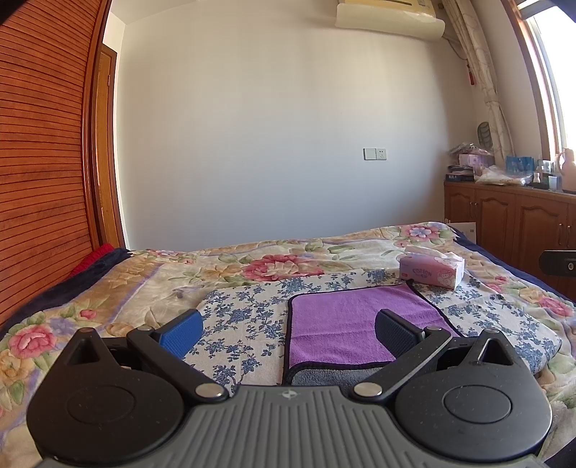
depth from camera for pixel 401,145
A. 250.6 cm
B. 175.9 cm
B. 175.9 cm
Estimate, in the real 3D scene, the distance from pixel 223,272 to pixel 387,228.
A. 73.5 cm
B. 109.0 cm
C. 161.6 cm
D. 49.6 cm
A. 73.5 cm
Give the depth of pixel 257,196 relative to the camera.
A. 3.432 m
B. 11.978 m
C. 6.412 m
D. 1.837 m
D. 1.837 m
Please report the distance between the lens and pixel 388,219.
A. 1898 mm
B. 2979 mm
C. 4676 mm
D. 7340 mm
A. 1898 mm
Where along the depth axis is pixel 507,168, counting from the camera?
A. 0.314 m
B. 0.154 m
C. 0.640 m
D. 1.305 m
D. 1.305 m
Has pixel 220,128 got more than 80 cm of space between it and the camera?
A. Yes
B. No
A. Yes
